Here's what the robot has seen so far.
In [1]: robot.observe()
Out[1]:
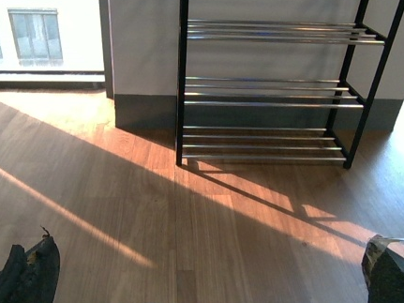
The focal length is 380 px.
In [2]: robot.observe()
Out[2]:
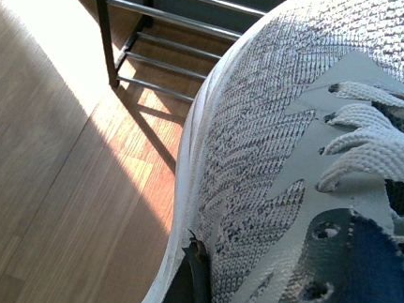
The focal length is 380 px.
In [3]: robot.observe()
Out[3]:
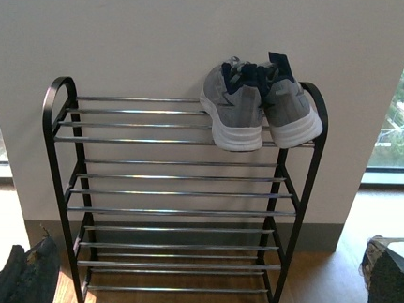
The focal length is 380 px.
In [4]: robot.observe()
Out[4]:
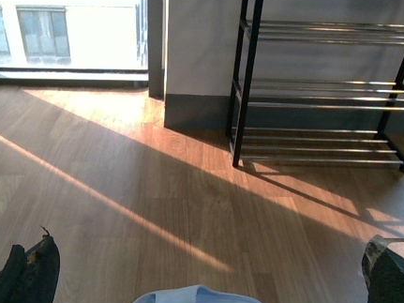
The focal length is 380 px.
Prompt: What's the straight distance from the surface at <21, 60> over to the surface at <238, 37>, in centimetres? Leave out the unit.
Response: 110.1

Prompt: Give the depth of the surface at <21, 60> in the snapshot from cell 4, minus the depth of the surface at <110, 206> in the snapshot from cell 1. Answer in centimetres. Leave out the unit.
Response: 83.1

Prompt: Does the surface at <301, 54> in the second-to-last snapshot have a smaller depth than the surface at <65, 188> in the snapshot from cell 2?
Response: No

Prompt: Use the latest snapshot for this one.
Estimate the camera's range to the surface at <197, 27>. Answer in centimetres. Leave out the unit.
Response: 110.5

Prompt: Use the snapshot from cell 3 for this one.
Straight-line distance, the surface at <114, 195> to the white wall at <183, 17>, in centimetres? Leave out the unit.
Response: 45.2

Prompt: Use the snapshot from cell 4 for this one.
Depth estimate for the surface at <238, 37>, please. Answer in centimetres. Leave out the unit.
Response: 112.5

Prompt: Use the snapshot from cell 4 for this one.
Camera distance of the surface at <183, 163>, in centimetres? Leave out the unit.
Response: 104.8

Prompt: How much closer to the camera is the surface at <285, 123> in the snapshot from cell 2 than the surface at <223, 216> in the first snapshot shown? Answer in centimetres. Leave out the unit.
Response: 75.3

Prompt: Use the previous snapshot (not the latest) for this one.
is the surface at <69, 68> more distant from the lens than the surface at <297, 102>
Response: Yes

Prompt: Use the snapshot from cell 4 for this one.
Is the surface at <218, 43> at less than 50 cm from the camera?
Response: No

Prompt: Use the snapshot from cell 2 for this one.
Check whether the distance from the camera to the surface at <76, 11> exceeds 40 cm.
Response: Yes

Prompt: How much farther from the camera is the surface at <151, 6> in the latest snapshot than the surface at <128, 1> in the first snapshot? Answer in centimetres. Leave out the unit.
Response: 21.5

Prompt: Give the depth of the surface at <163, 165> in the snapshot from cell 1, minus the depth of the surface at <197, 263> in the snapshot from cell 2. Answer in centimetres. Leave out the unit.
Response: 94.9

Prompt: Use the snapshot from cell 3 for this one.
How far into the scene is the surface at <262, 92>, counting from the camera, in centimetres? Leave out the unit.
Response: 55.4

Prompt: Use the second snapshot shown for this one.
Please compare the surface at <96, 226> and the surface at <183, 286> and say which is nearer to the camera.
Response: surface at <183, 286>

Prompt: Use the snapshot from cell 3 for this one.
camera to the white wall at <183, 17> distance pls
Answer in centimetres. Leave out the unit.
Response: 66.1

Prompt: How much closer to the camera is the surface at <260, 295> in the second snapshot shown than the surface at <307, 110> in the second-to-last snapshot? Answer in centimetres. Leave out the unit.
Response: 48.8

